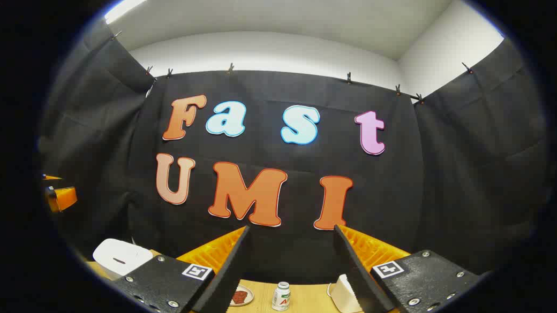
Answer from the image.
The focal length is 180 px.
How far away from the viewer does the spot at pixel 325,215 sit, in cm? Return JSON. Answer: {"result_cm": 73.9}
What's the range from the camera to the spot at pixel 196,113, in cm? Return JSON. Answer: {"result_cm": 92.4}
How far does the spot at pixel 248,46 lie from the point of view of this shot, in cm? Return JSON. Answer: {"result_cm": 175.4}
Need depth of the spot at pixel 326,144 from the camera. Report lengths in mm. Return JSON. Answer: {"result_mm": 839}
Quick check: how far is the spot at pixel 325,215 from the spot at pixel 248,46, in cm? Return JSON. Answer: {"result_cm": 225.8}
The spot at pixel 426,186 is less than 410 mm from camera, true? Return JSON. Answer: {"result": false}
